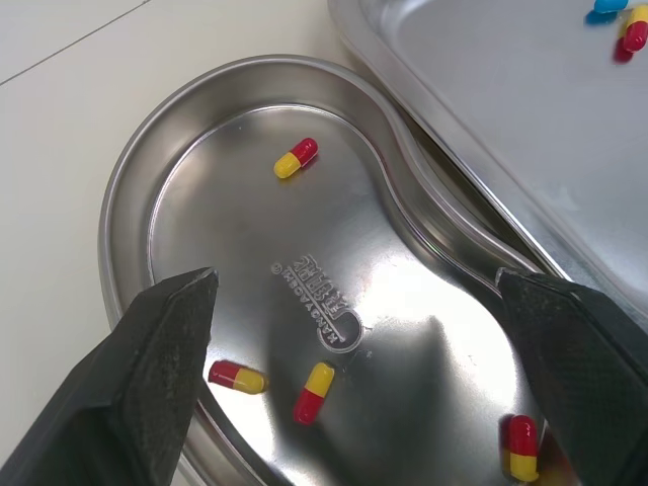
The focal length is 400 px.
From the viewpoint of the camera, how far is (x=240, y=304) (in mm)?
145

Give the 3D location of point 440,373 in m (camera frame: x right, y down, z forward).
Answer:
(0.036, 0.042, 0.127)

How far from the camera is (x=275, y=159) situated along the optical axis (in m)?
0.165

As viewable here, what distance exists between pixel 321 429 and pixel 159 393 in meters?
0.075

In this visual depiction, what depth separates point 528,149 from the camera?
0.488 ft

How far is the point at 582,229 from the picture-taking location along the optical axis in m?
0.138

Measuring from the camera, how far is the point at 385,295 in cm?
13.9

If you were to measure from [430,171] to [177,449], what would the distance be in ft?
0.355

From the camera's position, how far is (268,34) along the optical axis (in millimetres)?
190

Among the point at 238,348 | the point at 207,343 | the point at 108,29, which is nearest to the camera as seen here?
the point at 207,343

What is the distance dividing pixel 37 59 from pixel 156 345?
0.221 m

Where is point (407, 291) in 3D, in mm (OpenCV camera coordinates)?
(27, 17, 138)

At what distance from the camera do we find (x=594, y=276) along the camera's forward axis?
0.365 ft

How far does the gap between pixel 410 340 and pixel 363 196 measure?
5.6 centimetres

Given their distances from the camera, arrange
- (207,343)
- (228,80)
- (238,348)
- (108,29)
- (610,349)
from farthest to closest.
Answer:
1. (108,29)
2. (228,80)
3. (238,348)
4. (207,343)
5. (610,349)

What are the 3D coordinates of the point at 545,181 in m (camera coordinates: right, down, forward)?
(0.078, -0.021, 0.144)

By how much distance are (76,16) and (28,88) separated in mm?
50

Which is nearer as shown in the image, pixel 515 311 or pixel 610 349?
pixel 610 349

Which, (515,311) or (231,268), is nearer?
(515,311)

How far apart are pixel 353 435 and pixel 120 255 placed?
102 millimetres

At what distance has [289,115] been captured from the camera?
170mm

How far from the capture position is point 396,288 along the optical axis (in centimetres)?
13.9
